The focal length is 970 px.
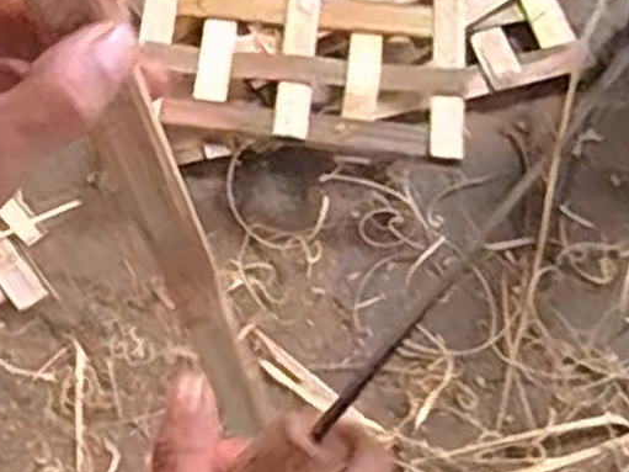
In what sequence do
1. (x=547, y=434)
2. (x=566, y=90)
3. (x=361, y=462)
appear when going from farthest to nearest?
(x=566, y=90) → (x=547, y=434) → (x=361, y=462)

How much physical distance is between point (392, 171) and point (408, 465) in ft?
0.65

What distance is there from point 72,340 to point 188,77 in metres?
0.20

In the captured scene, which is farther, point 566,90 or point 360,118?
point 566,90

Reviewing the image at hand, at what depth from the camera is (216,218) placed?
67.4cm

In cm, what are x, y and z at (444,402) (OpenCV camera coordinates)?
(8.4, 10.8, 64.7)

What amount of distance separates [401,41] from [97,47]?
0.49 m

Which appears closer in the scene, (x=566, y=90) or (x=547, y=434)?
(x=547, y=434)

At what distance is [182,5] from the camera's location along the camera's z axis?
69.0 centimetres

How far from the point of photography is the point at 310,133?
65.8 centimetres

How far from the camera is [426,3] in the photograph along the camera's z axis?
2.370ft

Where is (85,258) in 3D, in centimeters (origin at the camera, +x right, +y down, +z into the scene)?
(-15.8, 1.5, 65.8)

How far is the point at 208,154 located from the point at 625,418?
329mm

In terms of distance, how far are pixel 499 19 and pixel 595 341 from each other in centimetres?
25.2

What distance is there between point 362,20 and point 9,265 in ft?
1.00

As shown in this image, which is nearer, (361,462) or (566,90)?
(361,462)

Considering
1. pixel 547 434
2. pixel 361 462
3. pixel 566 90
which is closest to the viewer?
pixel 361 462

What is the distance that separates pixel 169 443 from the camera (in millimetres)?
320

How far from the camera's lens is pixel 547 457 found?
636mm

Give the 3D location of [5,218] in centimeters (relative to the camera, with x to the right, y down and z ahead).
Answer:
(-20.6, -1.1, 63.0)

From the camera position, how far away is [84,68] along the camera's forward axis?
243mm

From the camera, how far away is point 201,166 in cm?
68.3

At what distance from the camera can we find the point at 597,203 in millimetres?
714
